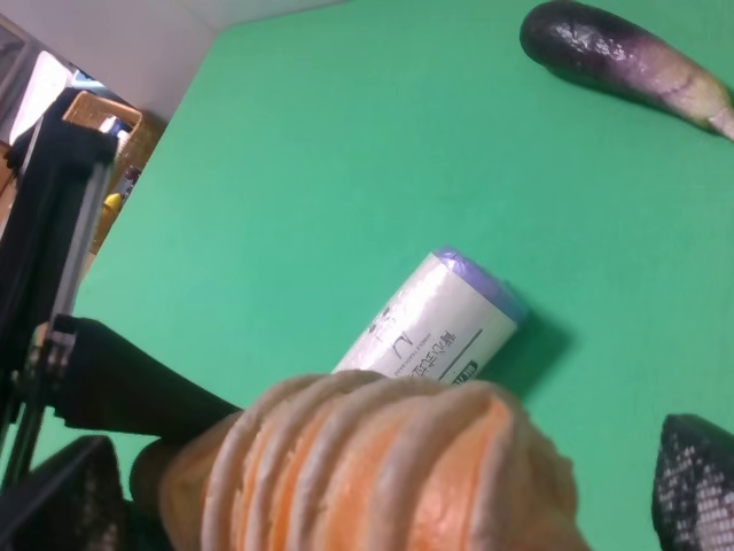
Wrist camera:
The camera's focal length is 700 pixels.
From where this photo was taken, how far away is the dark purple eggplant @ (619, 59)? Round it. Estimated at 0.42 m.
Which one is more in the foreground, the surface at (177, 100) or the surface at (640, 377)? The surface at (640, 377) sits closer.
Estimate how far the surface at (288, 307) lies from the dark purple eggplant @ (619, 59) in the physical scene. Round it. My estimate is 0.29 m.
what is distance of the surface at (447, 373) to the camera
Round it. Maybe 0.38 m.
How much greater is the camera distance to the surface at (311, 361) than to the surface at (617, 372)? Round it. Approximately 0.14 m.
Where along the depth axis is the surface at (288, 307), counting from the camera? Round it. About 0.55 m from the camera.
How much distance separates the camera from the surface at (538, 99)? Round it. 0.48 m.
